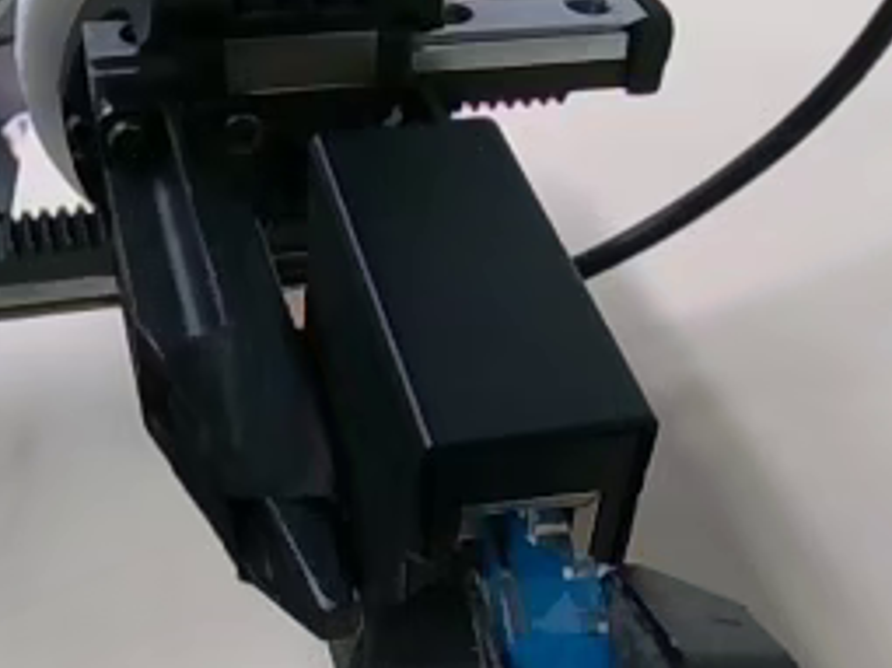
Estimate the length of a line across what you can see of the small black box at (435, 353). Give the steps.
Actual size ≈ 2.7 cm
Opposite edges: (325, 377), (603, 318)
Size in pixels = √((603 - 325)² + (377 - 318)²) = 284 px
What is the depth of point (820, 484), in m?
0.25
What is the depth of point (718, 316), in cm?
28.7
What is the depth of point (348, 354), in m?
0.13
